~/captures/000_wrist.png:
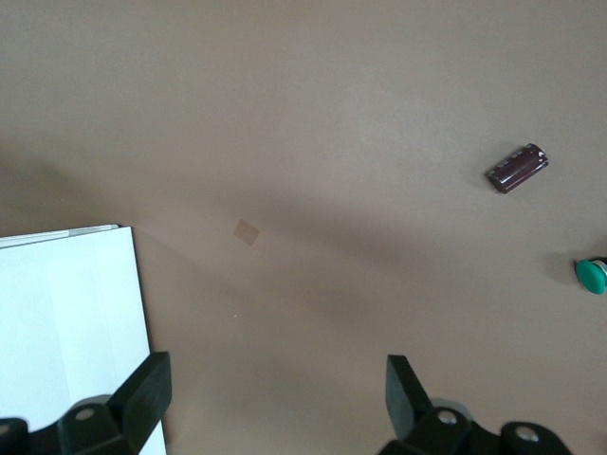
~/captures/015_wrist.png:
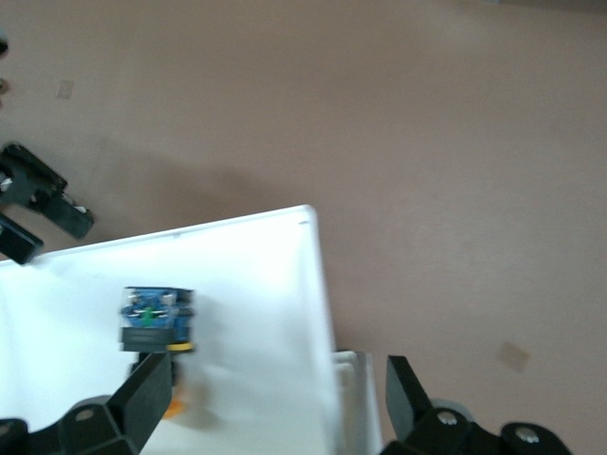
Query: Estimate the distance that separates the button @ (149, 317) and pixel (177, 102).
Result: About 0.373 meters
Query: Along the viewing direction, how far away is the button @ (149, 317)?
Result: About 0.230 meters
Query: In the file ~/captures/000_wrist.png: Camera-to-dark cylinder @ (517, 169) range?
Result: About 0.380 meters
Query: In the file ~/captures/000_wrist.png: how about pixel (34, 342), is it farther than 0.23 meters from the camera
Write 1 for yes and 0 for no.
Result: 1
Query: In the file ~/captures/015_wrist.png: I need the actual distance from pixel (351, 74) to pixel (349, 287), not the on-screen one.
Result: About 0.276 meters
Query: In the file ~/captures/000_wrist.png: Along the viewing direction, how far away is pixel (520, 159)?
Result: About 0.380 meters
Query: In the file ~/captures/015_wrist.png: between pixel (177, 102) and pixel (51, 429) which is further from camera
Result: Pixel (177, 102)
